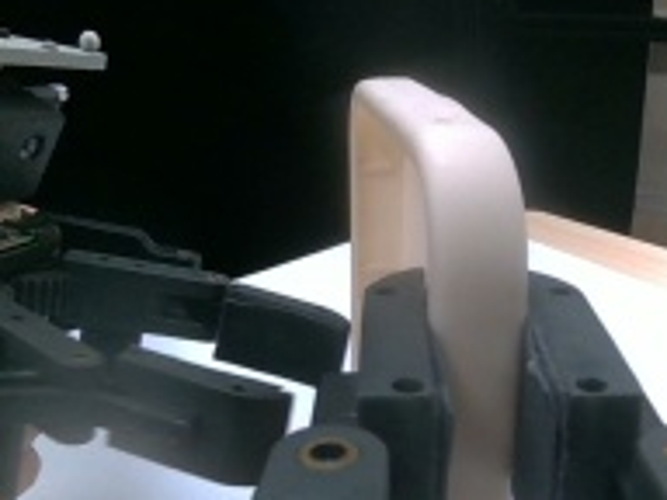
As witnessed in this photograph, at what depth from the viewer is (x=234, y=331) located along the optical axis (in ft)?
0.771

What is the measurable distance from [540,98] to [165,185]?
736 millimetres

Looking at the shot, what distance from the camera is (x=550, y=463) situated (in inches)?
2.88

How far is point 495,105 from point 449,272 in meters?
1.546

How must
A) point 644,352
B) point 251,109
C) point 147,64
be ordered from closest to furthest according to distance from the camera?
point 644,352 < point 147,64 < point 251,109

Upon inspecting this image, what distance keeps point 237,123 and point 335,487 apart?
1.413 m

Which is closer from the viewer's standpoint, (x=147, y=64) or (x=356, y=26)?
(x=147, y=64)

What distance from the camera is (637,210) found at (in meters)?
1.772

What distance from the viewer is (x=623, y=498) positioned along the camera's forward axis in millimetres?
71

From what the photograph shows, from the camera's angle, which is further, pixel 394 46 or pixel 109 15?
pixel 394 46

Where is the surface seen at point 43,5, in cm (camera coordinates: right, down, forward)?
(-43.9, -37.3, 121.2)

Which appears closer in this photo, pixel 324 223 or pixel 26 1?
pixel 26 1

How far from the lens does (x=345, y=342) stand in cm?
22.6

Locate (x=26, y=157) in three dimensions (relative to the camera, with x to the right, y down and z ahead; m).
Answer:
(-0.093, -0.028, 0.240)

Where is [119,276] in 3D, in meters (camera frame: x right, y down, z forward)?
(-0.064, 0.008, 0.233)

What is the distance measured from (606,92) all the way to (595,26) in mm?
117

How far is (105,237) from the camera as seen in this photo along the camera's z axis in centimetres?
25.7

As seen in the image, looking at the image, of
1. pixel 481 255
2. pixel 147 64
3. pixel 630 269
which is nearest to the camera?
pixel 481 255

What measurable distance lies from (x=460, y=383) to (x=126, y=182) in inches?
52.18

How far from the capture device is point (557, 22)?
4.533 ft

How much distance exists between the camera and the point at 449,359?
0.085m

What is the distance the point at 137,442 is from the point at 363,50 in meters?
1.447

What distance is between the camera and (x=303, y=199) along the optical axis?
1558mm
